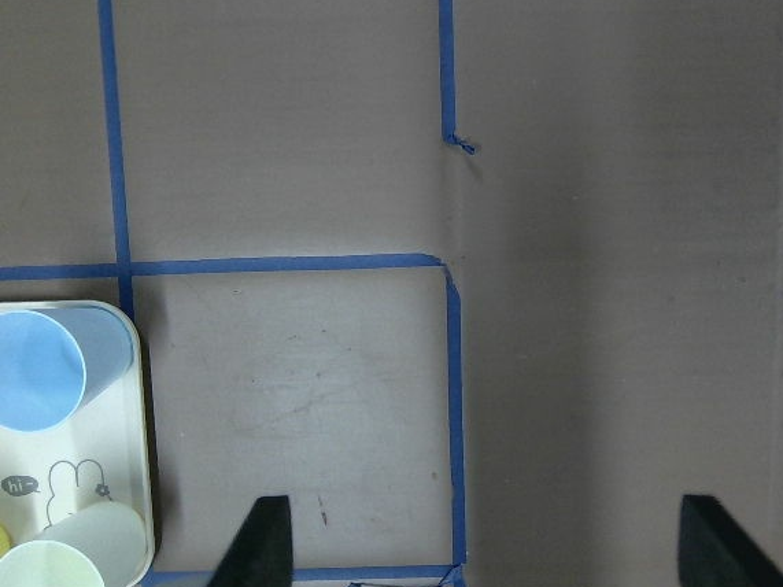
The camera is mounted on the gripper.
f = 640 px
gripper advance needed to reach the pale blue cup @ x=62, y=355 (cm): 30
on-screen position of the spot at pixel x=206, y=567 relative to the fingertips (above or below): below
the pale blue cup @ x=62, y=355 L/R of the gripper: left
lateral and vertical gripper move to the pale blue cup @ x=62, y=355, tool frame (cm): left: 29 and down: 3
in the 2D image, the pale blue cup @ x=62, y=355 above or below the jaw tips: above
